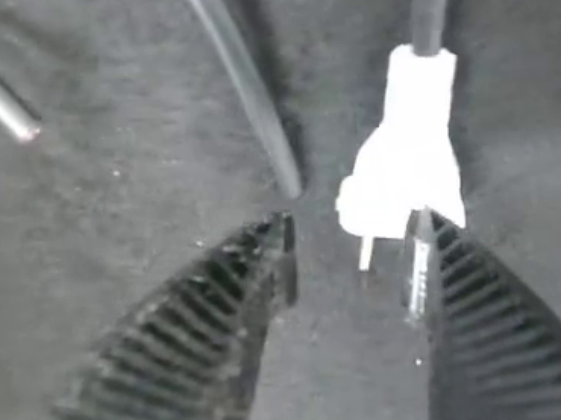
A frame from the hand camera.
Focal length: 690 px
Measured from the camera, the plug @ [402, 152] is 125 mm away.
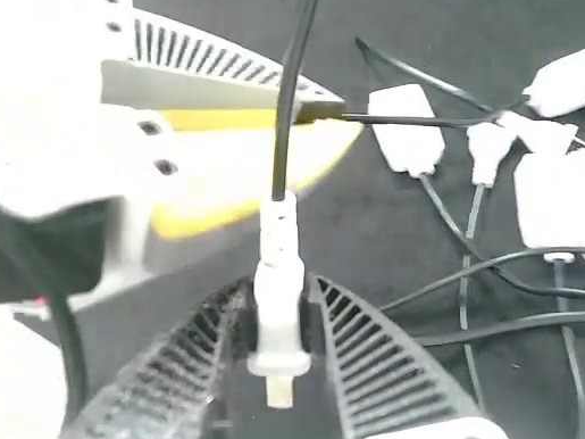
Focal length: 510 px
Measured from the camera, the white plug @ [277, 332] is 116 mm away.
